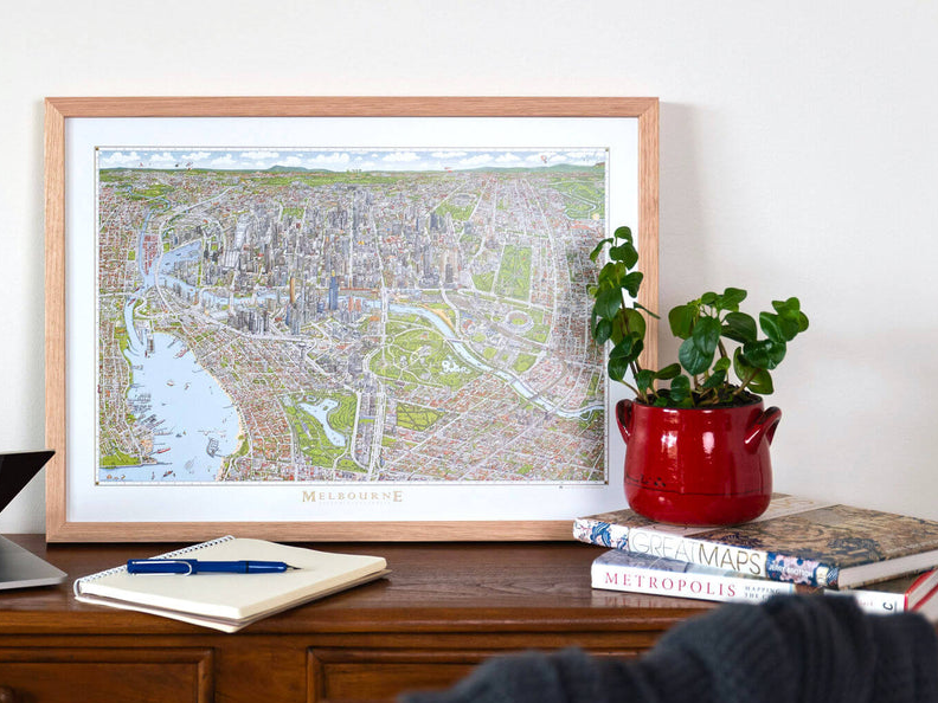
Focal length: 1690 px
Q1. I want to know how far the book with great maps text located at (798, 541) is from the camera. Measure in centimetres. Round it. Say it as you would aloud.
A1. One hundred thirty-nine centimetres

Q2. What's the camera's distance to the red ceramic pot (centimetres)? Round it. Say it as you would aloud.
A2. One hundred forty-four centimetres

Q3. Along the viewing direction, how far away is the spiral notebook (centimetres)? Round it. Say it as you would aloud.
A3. One hundred thirty-five centimetres

